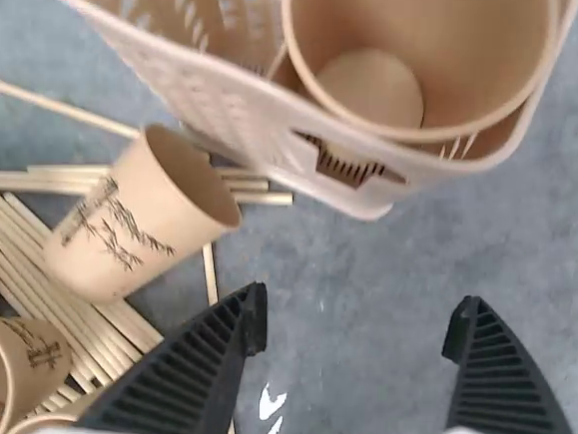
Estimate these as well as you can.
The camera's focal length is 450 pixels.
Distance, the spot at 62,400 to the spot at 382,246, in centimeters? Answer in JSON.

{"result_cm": 22.4}

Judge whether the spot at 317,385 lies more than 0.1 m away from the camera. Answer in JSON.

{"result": true}

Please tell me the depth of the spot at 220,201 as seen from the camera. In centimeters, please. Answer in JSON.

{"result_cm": 26.8}

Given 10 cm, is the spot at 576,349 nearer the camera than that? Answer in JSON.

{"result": false}

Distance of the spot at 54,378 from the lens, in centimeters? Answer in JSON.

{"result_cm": 26.3}

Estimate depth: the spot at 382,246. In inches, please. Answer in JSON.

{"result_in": 11.2}

